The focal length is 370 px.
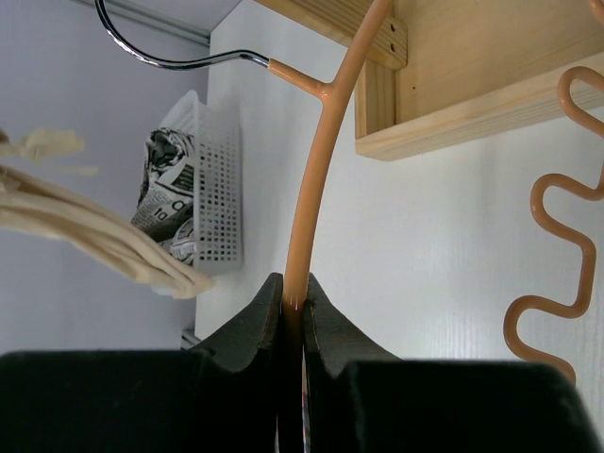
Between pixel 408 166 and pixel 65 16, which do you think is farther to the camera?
pixel 65 16

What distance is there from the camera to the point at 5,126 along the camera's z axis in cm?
69.9

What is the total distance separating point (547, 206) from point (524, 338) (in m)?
0.10

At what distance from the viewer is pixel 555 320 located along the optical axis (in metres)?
0.27

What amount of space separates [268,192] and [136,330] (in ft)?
1.63

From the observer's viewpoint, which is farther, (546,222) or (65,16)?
(65,16)

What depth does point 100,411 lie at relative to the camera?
0.03 meters

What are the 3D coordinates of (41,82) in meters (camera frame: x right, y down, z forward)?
(-0.521, -0.294, 0.730)

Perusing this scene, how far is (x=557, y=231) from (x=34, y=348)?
886 mm

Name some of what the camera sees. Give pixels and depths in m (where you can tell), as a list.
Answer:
- white slotted basket (218, 189): 0.629 m
- black-and-white printed cloth (165, 189): 0.558 m
- orange hanger (316, 180)

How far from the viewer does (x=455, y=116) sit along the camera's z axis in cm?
29.1

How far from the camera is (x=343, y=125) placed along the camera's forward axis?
46.8 centimetres

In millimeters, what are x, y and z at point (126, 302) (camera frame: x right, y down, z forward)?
(-395, 164, 830)

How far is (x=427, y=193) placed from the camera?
14.37 inches

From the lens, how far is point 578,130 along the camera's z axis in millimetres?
265

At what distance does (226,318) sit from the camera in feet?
2.33

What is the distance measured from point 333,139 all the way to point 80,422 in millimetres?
98

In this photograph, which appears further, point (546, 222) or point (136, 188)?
point (136, 188)
